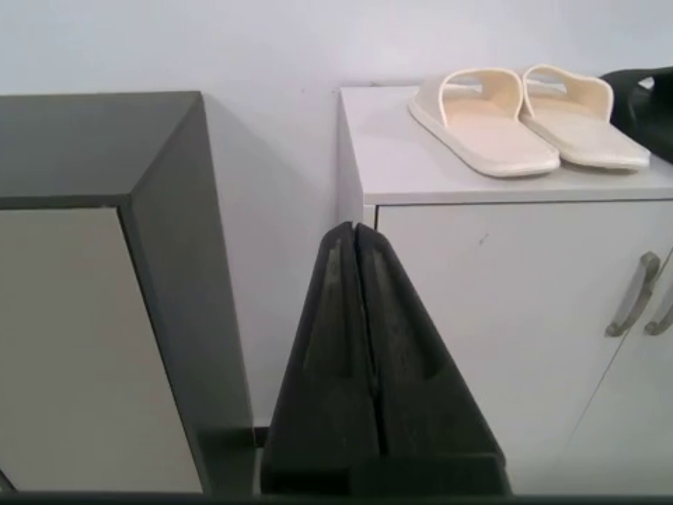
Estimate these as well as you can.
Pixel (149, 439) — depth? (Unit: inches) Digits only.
22.7

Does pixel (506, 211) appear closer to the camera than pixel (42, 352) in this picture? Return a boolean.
True

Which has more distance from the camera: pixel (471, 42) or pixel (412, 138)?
pixel (471, 42)

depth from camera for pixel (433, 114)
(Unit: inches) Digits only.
19.2

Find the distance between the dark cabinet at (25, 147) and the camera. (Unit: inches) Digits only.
17.5

